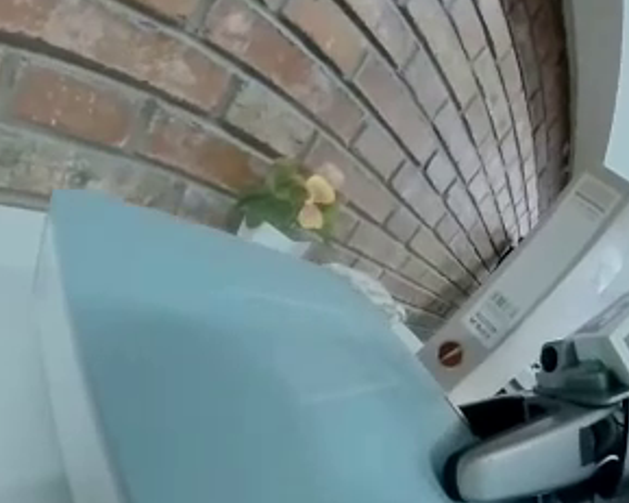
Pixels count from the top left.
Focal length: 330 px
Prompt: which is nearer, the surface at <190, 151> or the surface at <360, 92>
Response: Looking at the surface at <190, 151> and the surface at <360, 92>, the camera sits closer to the surface at <190, 151>.

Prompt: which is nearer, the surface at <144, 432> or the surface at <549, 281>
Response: Looking at the surface at <144, 432> and the surface at <549, 281>, the camera sits closer to the surface at <144, 432>.

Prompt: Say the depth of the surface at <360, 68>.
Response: The image puts the surface at <360, 68> at a depth of 15.7 inches.

